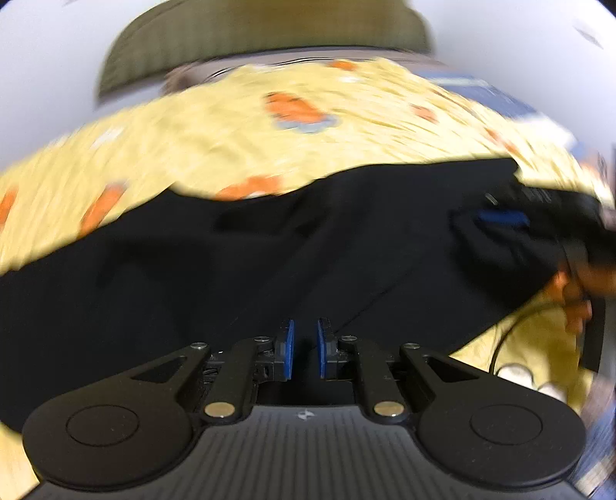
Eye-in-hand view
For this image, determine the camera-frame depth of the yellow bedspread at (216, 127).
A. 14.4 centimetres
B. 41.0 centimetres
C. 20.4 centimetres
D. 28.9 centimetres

B.

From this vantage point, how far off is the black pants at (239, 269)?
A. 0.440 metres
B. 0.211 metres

B.

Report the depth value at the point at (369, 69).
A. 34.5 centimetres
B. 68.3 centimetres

B.

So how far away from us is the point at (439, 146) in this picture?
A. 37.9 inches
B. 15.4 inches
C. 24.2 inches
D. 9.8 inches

B.

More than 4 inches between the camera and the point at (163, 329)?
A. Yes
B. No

A.

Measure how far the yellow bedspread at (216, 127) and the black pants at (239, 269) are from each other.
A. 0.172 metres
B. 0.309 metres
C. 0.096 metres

B.

